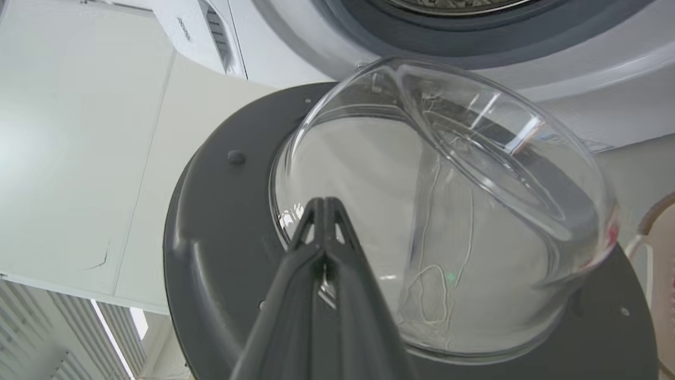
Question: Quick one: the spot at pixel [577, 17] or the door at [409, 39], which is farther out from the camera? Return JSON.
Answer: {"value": "door at [409, 39]"}

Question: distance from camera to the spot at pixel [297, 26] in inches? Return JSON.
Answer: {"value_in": 14.9}

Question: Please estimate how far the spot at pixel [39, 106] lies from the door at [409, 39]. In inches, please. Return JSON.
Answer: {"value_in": 47.5}

